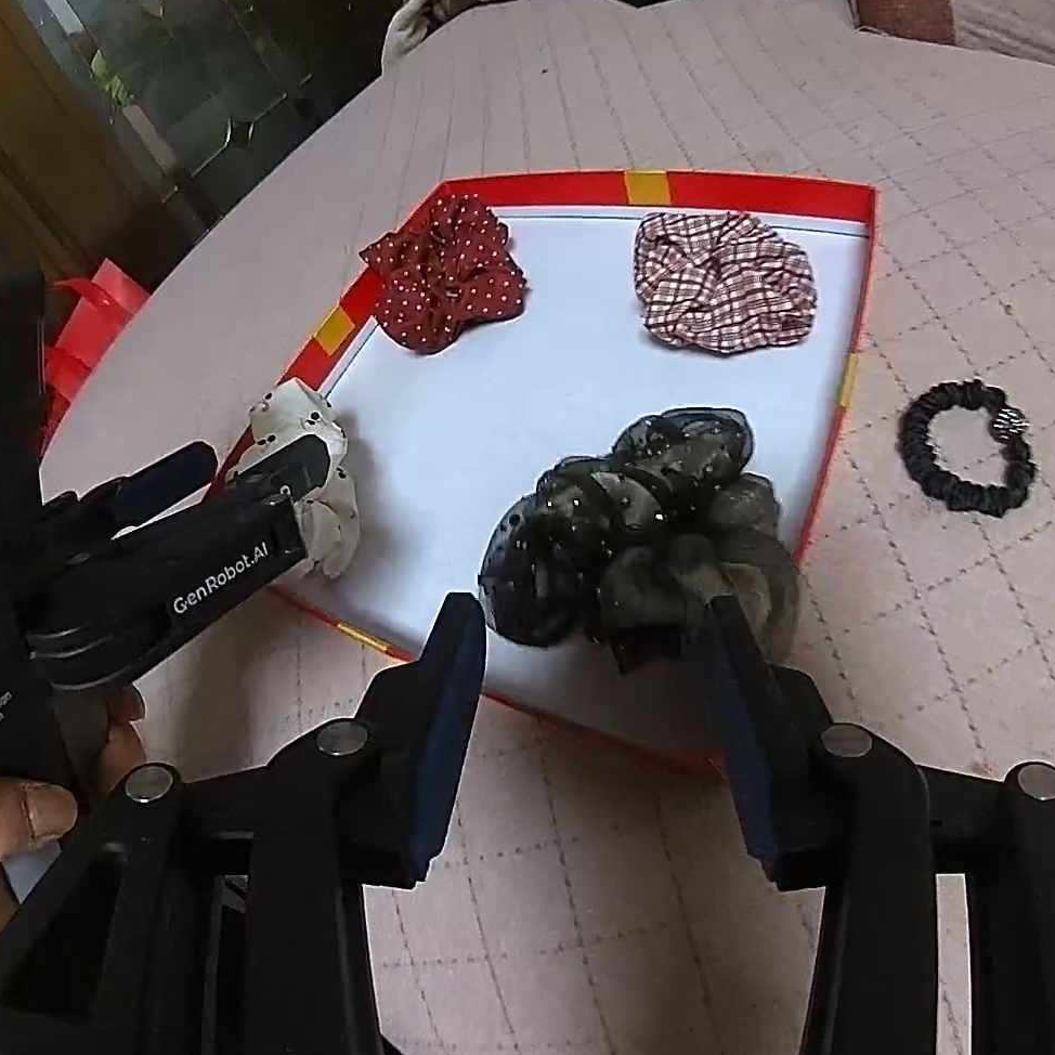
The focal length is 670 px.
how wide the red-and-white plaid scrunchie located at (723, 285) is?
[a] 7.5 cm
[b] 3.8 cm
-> a
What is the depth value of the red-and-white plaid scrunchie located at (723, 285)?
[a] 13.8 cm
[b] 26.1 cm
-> b
